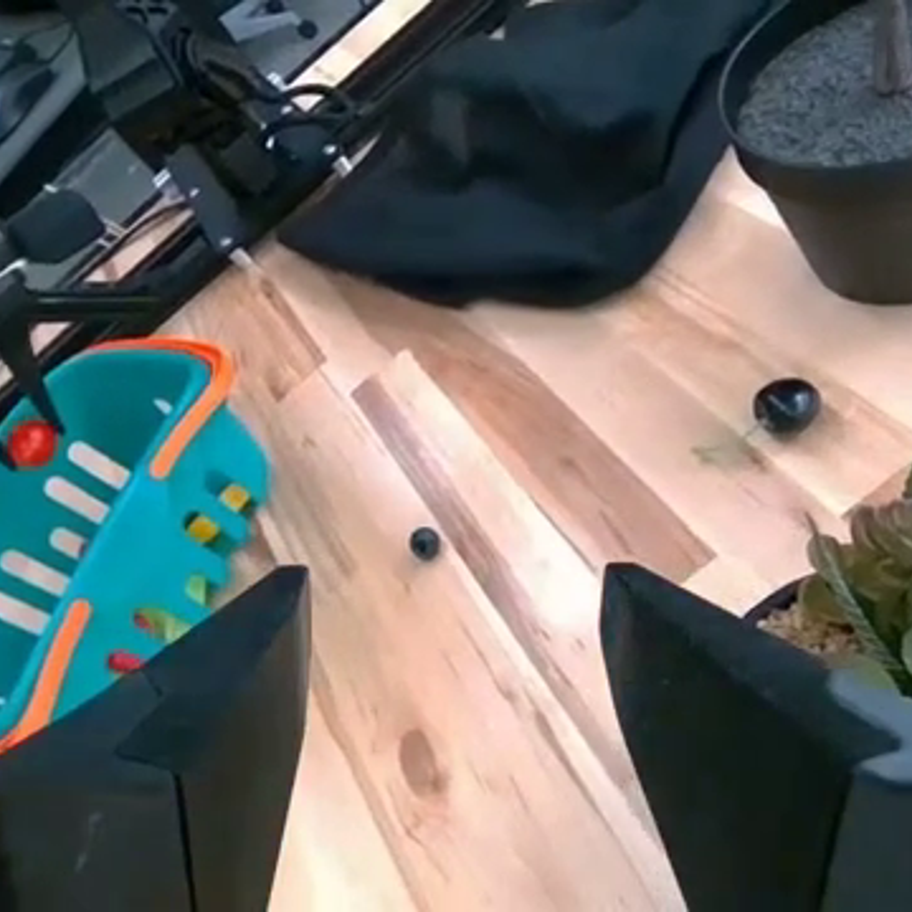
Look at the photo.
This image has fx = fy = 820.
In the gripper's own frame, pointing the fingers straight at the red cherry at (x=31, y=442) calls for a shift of 22.2 cm to the left and 10.6 cm down.
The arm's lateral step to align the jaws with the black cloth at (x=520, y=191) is 6.7 cm to the right.
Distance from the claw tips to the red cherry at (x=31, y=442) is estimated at 43.5 cm.
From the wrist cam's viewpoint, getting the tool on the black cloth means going up.
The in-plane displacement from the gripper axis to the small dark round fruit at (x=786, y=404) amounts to 15.2 cm to the right and 4.2 cm down.
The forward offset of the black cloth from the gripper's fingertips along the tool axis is 41.4 cm.
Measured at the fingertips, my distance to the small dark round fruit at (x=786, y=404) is 27.6 cm.
